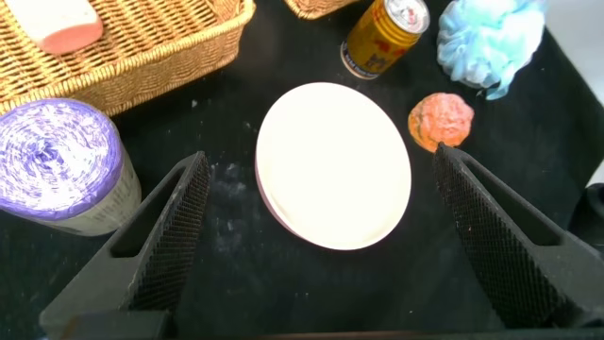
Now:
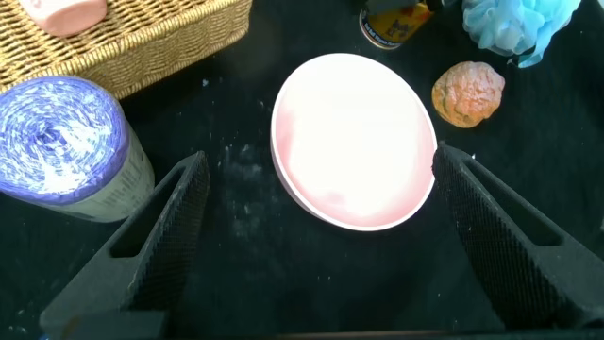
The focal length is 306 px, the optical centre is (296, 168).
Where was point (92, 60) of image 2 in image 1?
[88, 81]
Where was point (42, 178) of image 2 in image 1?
[39, 194]
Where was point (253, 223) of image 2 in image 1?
[235, 239]
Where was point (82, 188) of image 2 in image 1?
[76, 205]
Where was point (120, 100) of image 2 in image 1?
[113, 119]
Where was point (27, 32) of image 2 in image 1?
[22, 49]
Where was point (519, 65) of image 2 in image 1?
[487, 97]
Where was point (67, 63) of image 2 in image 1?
[64, 83]
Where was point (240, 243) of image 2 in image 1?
[222, 259]
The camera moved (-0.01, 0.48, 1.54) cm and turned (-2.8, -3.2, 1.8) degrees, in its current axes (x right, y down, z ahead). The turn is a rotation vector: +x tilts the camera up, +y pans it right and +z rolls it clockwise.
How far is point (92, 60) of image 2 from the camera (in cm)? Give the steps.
Same point in image 1: (88, 81)
Lens distortion: small
With the camera's turn undone = (88, 81) rotated by (2.8, 3.2, -1.8) degrees = (107, 74)
Parallax in x = 107 − 92 = 15 px
Pixels from centre = 107 − 296 = -189 px
Depth = (focal length × move right − pixels from centre × move ahead) / parallax = (306 × (-0.01) − (-189) × 1.54) / 15 = (-3.06 − (-291.06)) / 15 = 288 / 15 = 19.2 cm
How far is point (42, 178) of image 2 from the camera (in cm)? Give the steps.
Same point in image 1: (39, 194)
Lens distortion: small
With the camera's turn undone = (39, 194) rotated by (2.8, 3.2, -1.8) degrees = (68, 186)
Parallax in x = 68 − 42 = 26 px
Pixels from centre = 68 − 296 = -228 px
Depth = (focal length × move right − pixels from centre × move ahead) / parallax = (306 × (-0.01) − (-228) × 1.54) / 26 = (-3.06 − (-351.12)) / 26 = 348.06 / 26 = 13.4 cm
